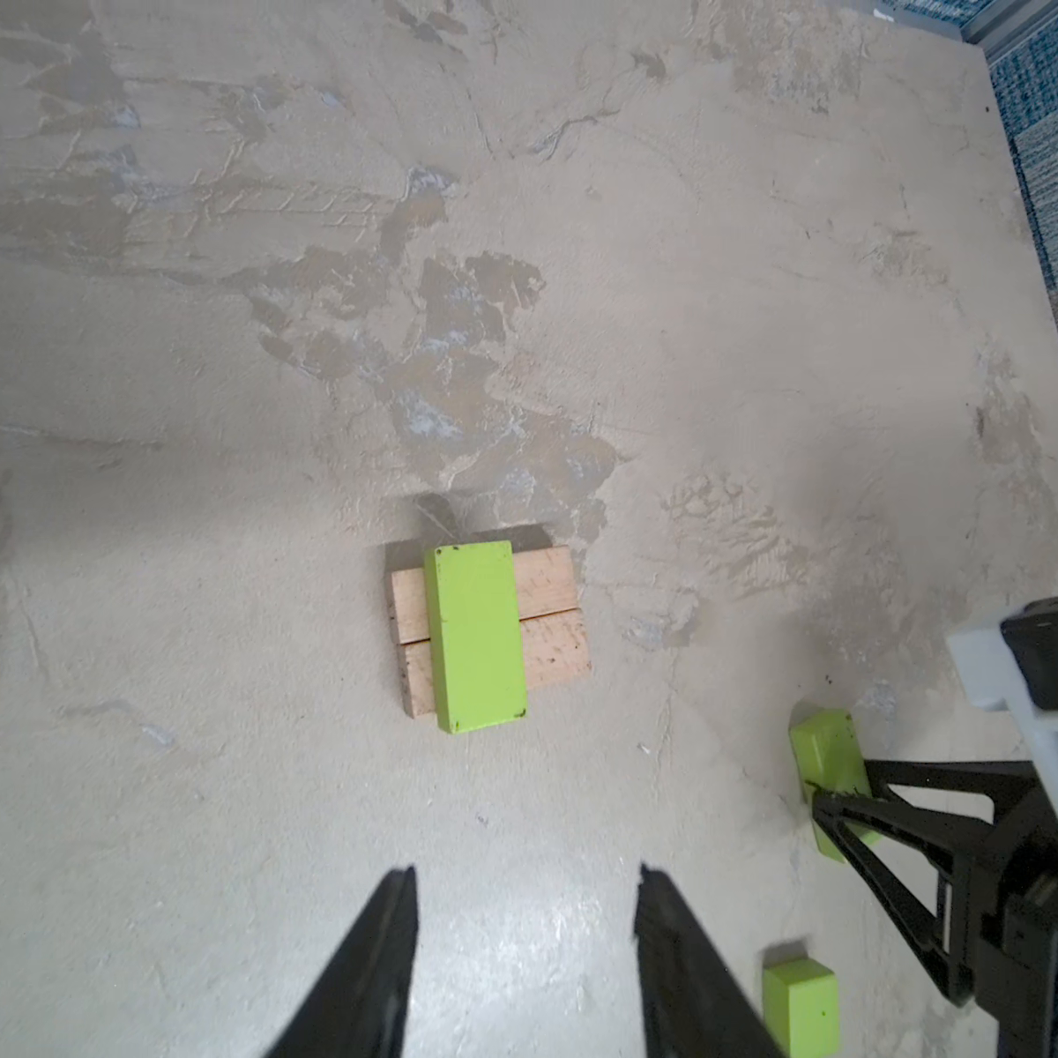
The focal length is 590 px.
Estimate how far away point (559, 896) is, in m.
0.239
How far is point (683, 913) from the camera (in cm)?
7.7
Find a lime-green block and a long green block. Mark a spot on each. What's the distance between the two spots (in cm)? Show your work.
Lime-green block: pixel (476, 663), depth: about 20.8 cm
Long green block: pixel (823, 740), depth: about 29.2 cm
Gap in the image plane: about 17.3 cm
Depth gap = 29.2 - 20.8 = 8.4 cm
Total distance = sqrt(gap in the image plane^2 + depth gap^2) = sqrt(17.3^2 + 8.4^2) = 19.2 cm
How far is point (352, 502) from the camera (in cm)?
22.7
